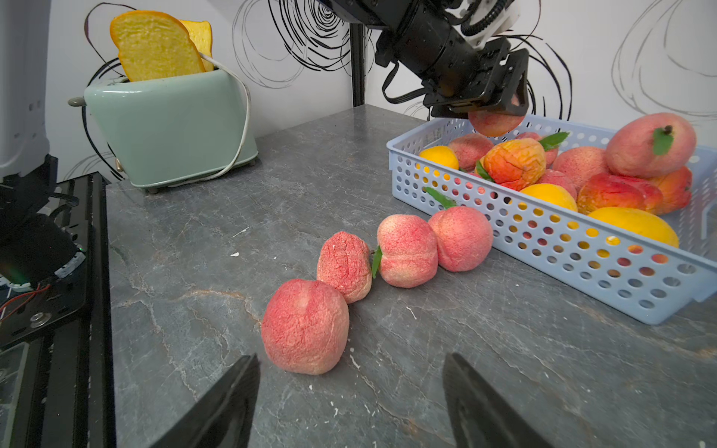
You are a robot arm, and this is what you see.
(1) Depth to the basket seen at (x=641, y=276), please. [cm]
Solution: 21.8
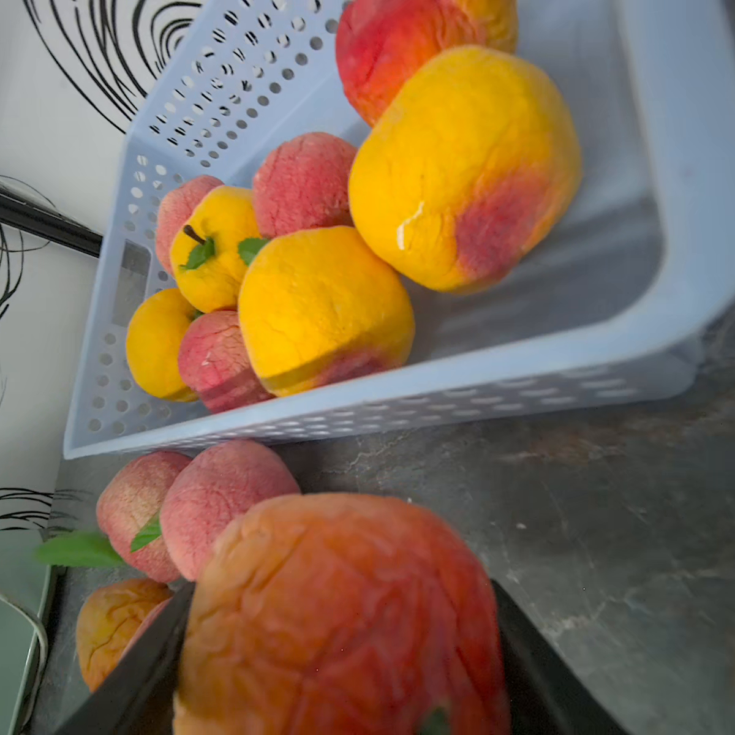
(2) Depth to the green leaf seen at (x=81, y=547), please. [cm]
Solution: 23.6
